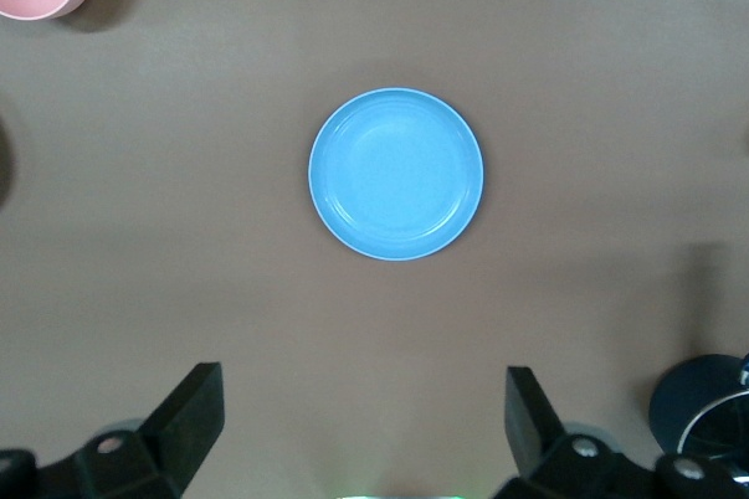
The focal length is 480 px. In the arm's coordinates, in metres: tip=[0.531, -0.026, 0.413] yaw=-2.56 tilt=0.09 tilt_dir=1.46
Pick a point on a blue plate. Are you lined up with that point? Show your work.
Blue plate: pixel (394, 174)
Going straight down, the gripper lands at: (408, 187)
Error right in the picture ≈ -0.017 m
Error up in the picture ≈ 0.016 m
Picture right, in the arm's axes = (cos(yaw), sin(yaw)) = (cos(-2.56), sin(-2.56)) = (-0.836, -0.549)
Picture up, in the arm's axes = (-sin(yaw), cos(yaw)) = (0.549, -0.836)
Move = error right · picture right + error up · picture up = -0.017 · (-0.836, -0.549) + 0.016 · (0.549, -0.836) = (0.023, -0.004) m
Goal = tip + move = (0.531, -0.026) + (0.023, -0.004) = (0.554, -0.030) m
Length of the move = √(0.023² + (-0.004)²) = 0.023 m
Lined up (within 0.02 m)? 0.023 ≥ 0.02, so no
